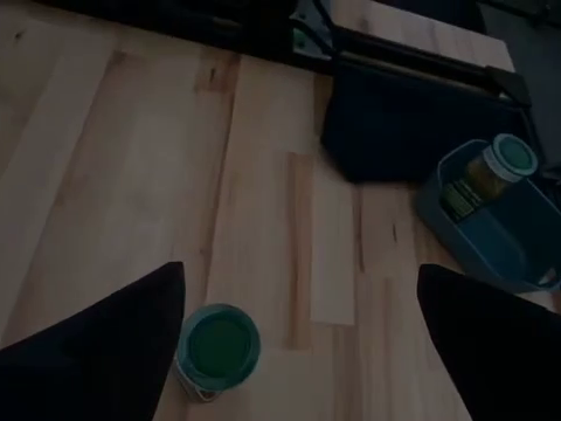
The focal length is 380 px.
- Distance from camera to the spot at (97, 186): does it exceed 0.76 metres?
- No
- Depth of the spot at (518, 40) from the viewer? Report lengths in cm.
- 227.3 centimetres
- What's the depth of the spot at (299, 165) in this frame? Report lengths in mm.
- 411 millimetres
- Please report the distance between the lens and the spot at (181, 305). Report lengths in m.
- 0.104 metres
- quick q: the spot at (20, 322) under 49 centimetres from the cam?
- Yes
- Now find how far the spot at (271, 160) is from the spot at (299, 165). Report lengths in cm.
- 3.1 centimetres
